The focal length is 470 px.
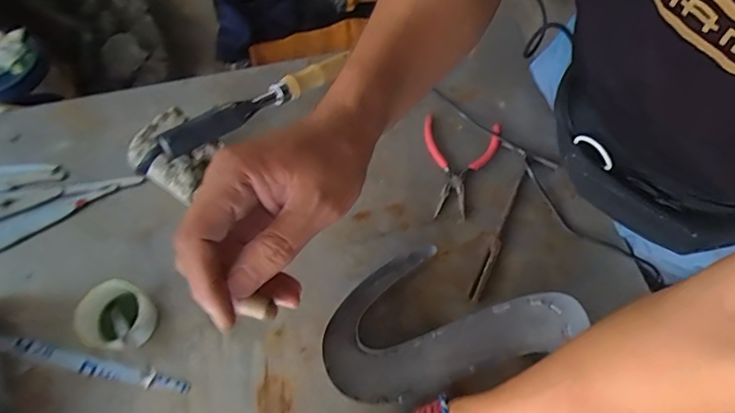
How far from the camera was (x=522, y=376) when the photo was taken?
0.389m

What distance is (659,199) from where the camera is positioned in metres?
0.475

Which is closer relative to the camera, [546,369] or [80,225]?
[546,369]

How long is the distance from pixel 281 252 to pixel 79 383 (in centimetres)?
40.6

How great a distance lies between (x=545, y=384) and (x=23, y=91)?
4.130ft

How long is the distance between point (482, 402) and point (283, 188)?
264 mm

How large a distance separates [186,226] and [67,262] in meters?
0.435

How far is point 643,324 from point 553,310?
26.1cm

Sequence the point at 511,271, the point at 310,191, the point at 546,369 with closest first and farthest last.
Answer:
the point at 310,191
the point at 546,369
the point at 511,271

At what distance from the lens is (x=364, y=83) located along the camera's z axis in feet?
1.001

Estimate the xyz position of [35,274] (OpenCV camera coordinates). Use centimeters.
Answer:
(-39.0, 8.0, 55.7)

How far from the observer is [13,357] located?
1.668 feet

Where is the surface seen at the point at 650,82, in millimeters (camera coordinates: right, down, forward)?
(211, -93, 351)

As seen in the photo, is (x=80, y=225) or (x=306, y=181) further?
(x=80, y=225)

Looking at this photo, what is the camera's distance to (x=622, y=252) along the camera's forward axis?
58.7cm

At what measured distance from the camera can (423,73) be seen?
14.24 inches

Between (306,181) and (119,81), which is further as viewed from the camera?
(119,81)

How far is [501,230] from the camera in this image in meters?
0.586

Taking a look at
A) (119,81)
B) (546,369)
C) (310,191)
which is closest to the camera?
(310,191)

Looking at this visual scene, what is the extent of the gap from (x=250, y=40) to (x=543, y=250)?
65.3 cm

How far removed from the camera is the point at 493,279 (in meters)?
0.568

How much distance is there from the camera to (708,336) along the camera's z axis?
264 mm

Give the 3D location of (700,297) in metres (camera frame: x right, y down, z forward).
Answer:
(0.197, 0.054, 0.279)
